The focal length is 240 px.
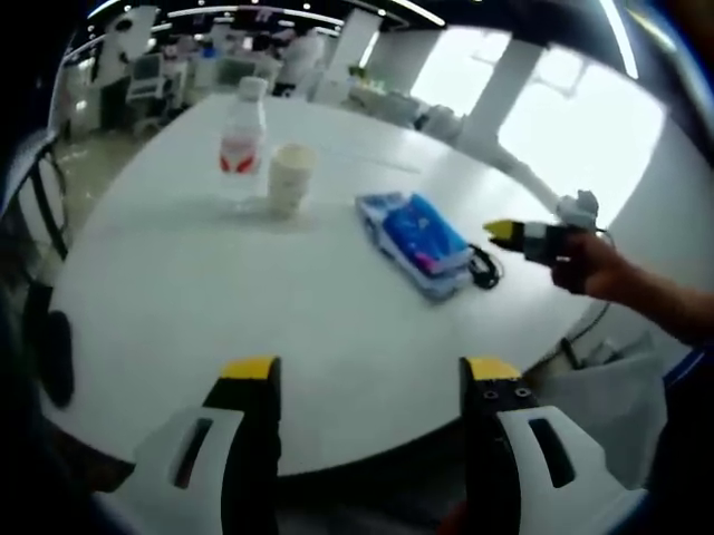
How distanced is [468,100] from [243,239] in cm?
367.6

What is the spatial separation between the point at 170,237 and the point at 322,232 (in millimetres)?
204

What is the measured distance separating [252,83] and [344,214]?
0.233m

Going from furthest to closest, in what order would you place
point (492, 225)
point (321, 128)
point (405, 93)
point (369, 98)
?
point (405, 93)
point (369, 98)
point (321, 128)
point (492, 225)

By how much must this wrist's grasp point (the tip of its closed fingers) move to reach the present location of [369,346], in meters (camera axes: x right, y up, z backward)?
(0.006, -0.033, -0.100)

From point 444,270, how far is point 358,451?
0.243 metres

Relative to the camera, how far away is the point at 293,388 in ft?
0.558

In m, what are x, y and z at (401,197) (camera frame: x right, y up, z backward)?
(0.064, 0.119, -0.427)

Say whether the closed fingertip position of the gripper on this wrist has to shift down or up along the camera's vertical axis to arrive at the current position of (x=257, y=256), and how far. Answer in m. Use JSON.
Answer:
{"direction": "up", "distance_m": 0.056}

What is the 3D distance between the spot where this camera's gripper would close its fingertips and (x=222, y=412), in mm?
81

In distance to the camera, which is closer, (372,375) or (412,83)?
(372,375)

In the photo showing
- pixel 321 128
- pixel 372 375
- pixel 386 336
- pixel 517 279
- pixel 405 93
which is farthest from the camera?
pixel 405 93

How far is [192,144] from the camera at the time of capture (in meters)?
0.353

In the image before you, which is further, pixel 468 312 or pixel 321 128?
pixel 321 128

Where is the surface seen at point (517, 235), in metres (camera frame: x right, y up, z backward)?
(0.212, 0.037, -0.285)

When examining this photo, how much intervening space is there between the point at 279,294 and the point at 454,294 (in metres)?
0.238

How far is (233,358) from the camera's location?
0.543 ft

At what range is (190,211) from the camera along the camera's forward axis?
0.246 meters

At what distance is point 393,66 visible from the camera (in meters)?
3.658

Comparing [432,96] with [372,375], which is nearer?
[372,375]

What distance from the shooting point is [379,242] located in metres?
0.333

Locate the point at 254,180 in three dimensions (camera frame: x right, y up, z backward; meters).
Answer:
(-0.137, 0.101, -0.257)

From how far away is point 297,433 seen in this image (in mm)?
144

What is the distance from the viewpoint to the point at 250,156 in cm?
22.3

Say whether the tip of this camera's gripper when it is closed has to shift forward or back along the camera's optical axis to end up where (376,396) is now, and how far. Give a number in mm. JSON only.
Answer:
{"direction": "forward", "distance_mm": 66}

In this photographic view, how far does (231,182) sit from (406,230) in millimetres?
243

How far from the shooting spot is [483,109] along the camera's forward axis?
2295 mm
